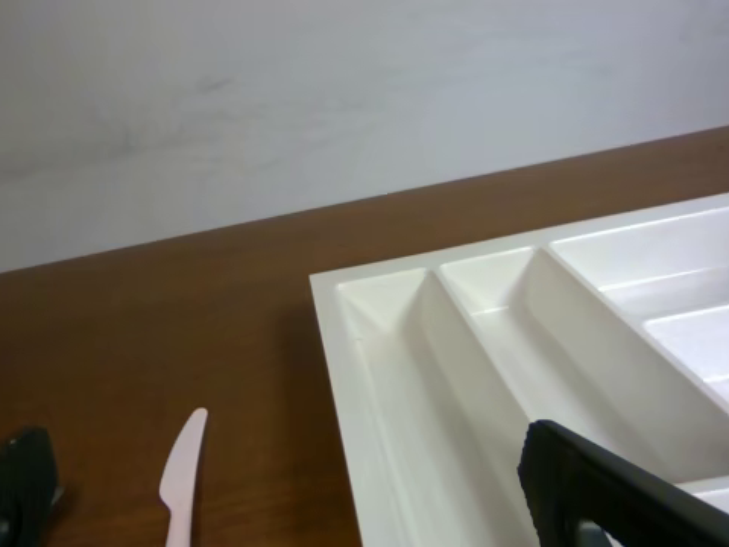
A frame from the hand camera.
Question: The gripper tips — how far from the knife in centimetres? Just the number.
Answer: 23.5

Question: How far forward along the gripper's pointing direction does the tray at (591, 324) sit relative to the gripper's fingertips in centimetres? Just the number.
Answer: 19.6

Question: Where is the tray left-right relative to the gripper fingers, and how far in centimetres? Just the number. Use signs: + is left.
Answer: -19.2

